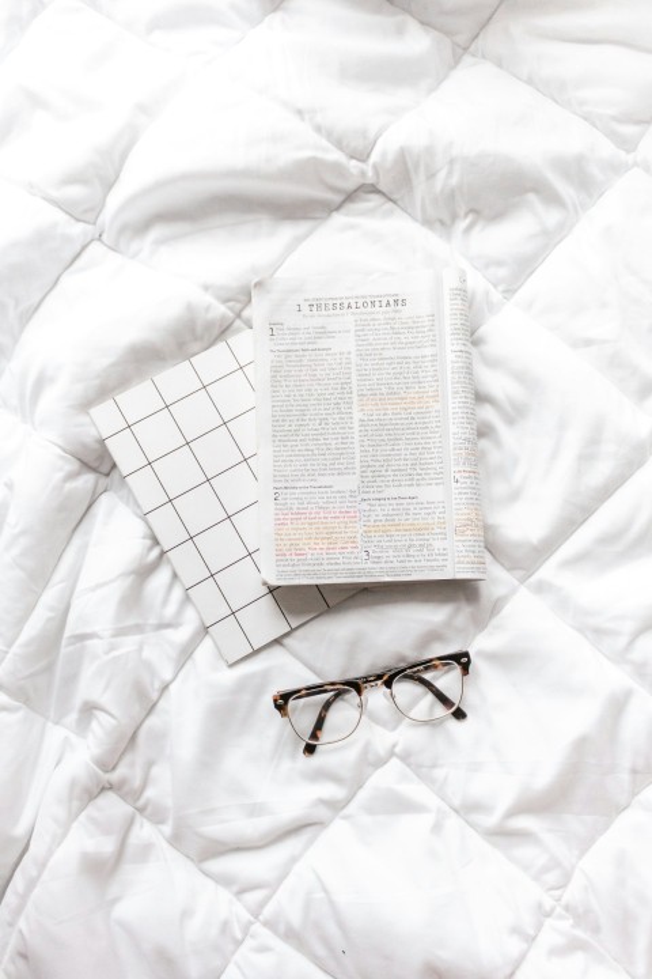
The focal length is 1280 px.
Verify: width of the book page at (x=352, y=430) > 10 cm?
Yep.
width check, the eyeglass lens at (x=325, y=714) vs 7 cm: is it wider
Nope.
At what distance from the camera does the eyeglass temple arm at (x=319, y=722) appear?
Roughly 88.7 cm.
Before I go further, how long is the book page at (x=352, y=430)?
Roughly 22.0 cm.
